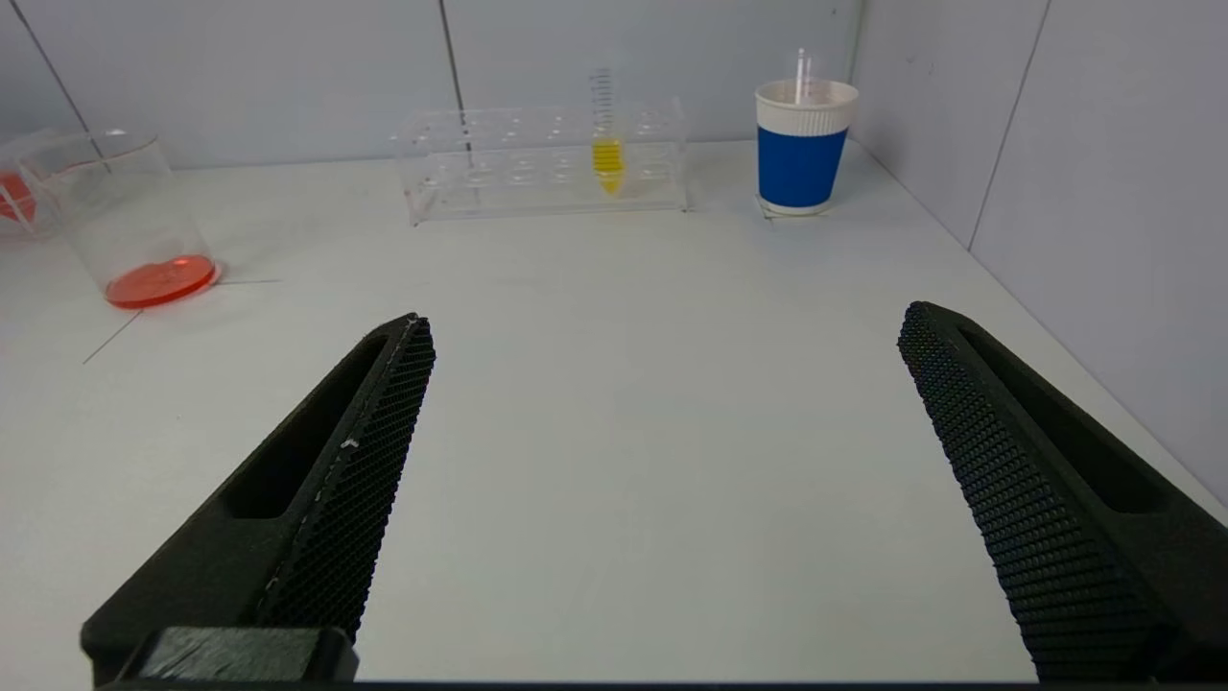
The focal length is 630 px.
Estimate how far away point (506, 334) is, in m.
0.393
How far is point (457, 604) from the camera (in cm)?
24.4
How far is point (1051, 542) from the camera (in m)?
0.078
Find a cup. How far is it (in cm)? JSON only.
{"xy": [808, 108], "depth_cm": 45.0}
